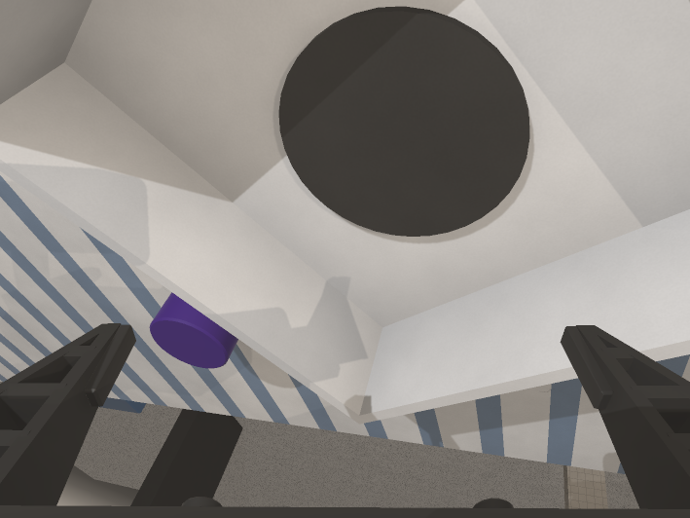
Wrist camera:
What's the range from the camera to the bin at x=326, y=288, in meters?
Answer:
Approximately 0.237 m.
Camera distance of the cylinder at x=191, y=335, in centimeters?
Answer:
That's 24.0 cm.
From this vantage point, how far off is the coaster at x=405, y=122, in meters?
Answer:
Around 0.161 m.
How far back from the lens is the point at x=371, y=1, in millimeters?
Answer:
Somewhere near 141 mm.
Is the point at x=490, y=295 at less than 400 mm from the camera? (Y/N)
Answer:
Y.
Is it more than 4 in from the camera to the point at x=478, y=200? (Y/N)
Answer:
Y.
